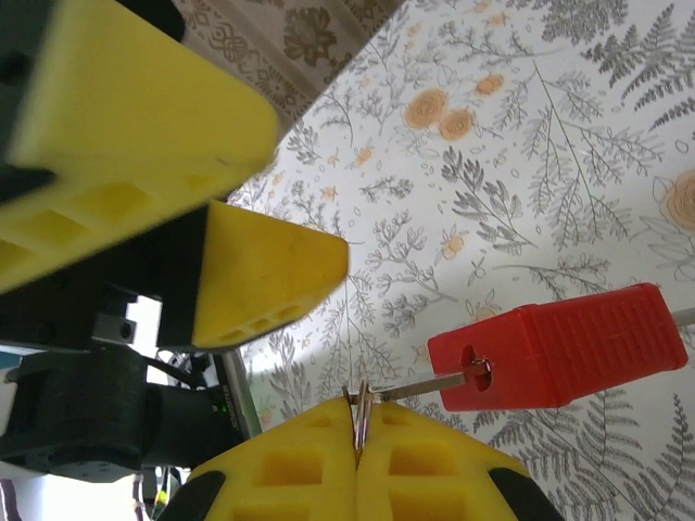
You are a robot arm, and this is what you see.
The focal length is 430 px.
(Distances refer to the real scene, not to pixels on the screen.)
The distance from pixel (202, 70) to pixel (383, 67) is 386 millimetres.
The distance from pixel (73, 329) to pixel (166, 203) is 77 millimetres.
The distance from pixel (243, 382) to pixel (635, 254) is 308 millimetres.
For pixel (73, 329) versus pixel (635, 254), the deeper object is pixel (635, 254).
